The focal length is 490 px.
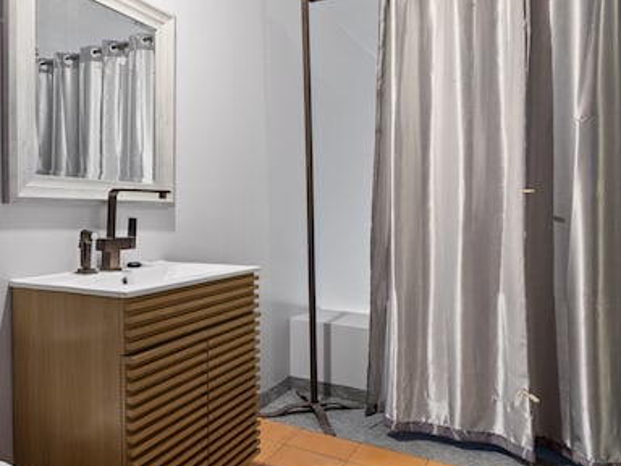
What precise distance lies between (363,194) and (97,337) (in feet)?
7.77

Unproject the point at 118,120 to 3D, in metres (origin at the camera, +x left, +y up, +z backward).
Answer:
(0.73, 0.43, -1.80)

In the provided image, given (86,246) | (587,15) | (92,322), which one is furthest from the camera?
(587,15)

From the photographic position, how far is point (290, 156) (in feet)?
9.82

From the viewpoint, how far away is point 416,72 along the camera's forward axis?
2.35 meters

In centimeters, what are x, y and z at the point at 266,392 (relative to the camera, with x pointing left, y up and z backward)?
(25, -87, -270)

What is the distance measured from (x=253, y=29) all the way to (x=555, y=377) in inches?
89.5

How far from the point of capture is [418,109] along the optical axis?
2350 mm

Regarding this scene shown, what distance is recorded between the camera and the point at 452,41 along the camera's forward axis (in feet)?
7.38

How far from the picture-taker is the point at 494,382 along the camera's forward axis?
2209 mm

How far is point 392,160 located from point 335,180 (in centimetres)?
107

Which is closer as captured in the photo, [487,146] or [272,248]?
[487,146]

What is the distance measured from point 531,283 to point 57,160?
197 centimetres

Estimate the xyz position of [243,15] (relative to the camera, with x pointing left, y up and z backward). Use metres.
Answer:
(0.36, 1.16, -2.53)

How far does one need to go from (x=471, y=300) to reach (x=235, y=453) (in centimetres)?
121

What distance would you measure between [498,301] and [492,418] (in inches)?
20.6

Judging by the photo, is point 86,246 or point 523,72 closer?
point 86,246

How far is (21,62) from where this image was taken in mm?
1430

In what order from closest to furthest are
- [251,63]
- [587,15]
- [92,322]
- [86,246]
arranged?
[92,322] < [86,246] < [587,15] < [251,63]

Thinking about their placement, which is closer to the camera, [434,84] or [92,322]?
[92,322]

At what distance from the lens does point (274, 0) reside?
2.79 meters

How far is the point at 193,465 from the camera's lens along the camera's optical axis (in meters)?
1.50

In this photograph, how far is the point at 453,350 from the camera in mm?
2262
